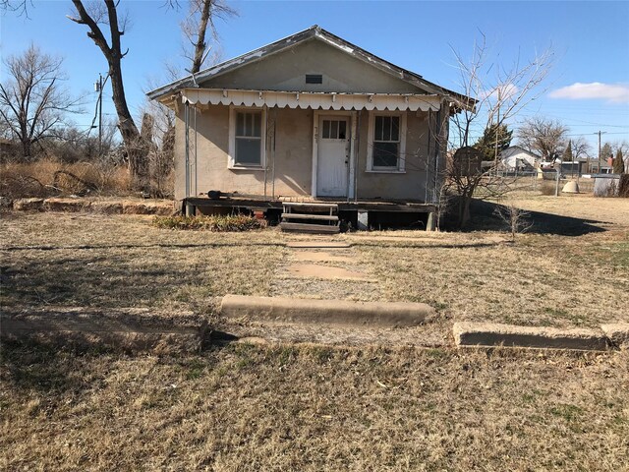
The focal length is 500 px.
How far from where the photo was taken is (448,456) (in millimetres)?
2699

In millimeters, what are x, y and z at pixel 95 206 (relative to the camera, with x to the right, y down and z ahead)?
(-5468, -725, 12422)

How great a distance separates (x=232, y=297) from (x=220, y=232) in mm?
5176

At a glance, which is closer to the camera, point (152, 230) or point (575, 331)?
point (575, 331)

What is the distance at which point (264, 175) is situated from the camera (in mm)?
11906

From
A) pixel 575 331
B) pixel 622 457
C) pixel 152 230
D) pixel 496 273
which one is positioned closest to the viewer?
pixel 622 457

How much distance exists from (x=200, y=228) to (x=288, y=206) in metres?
1.99

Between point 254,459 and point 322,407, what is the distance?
664 millimetres

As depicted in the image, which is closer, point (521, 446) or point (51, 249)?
point (521, 446)

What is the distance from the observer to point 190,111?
12.3 meters

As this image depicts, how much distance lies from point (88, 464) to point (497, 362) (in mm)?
2939

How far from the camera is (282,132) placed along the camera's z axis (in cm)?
1210

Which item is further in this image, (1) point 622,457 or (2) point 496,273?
(2) point 496,273

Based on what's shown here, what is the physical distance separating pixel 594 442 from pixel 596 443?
0.01m

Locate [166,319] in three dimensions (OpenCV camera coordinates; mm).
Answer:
(-1161, 652, 3898)

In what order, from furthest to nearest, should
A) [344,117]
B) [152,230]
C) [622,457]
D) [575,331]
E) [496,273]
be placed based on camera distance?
[344,117]
[152,230]
[496,273]
[575,331]
[622,457]

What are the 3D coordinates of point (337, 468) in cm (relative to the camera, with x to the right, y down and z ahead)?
(12, 120, 256)

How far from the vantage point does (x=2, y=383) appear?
3.26 meters

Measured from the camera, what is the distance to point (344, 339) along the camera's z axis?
4188mm

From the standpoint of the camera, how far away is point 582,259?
820cm

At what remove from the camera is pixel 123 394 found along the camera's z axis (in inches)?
127

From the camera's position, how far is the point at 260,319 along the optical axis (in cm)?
452

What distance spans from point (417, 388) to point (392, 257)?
14.4ft
